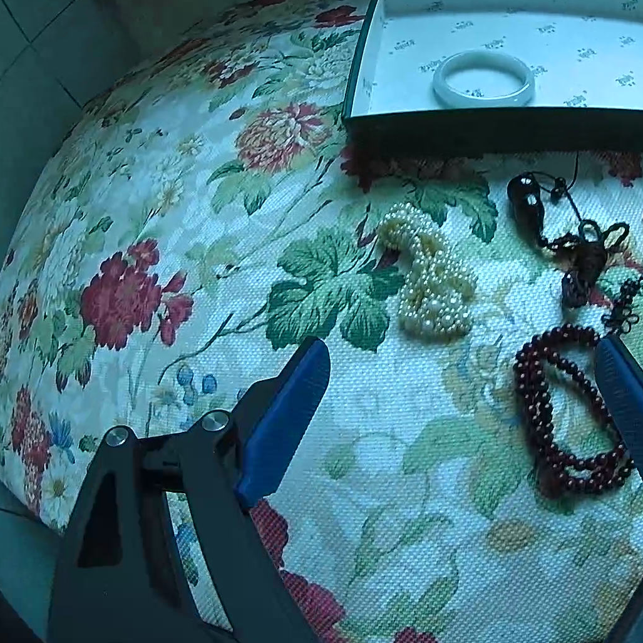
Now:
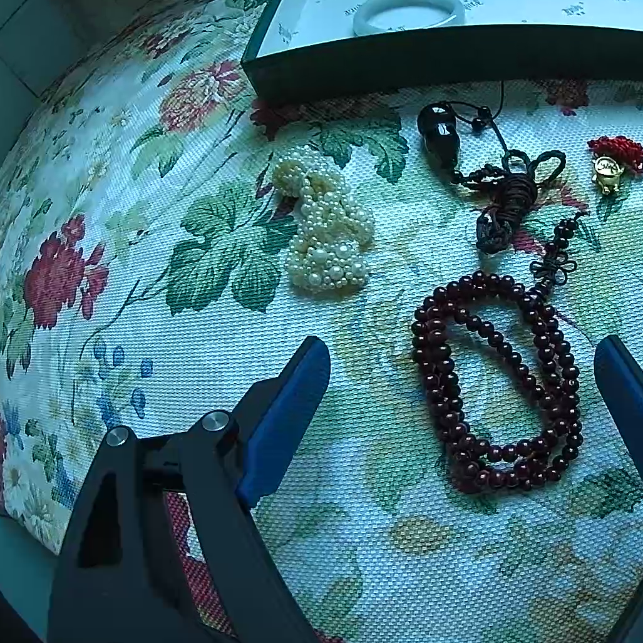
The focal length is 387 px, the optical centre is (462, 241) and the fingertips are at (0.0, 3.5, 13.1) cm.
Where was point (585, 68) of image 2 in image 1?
[639, 142]
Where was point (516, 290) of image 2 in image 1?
[595, 338]
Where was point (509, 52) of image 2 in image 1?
[580, 129]
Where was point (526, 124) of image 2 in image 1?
[594, 194]
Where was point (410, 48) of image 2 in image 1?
[496, 122]
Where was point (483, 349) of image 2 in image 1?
[566, 383]
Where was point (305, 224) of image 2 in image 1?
[417, 277]
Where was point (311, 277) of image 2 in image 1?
[424, 324]
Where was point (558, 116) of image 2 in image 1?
[619, 187]
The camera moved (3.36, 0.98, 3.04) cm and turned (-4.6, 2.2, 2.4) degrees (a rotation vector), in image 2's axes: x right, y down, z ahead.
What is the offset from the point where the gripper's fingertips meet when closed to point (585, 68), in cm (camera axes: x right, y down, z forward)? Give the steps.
Same point in image 1: (639, 142)
Lens distortion: too large to triangulate
Depth by eye ~ 18.4 cm
Right of the camera ~ 6.6 cm
Down from the camera ~ -9.2 cm
From the fingertips = (right, down, depth) - fingertips = (6.6, -9.2, 18.4) - (0.0, 3.5, 13.1) = (6.6, -12.7, 5.3) cm
Between the fingers? no
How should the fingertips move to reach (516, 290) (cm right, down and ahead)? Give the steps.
Same point in image 1: (595, 338)
Lens distortion: too large to triangulate
Depth by eye ~ 12.9 cm
Right of the camera = (x - centre x) * depth / focal length = (516 - 462) * 12.9 / 387 = 1.8 cm
Down from the camera = (y - centre y) * depth / focal length = (290 - 241) * 12.9 / 387 = 1.6 cm
From the fingertips = (right, down, depth) - fingertips = (1.8, 1.6, 12.9) - (0.0, 3.5, 13.1) = (1.8, -1.9, -0.2) cm
Between the fingers? no
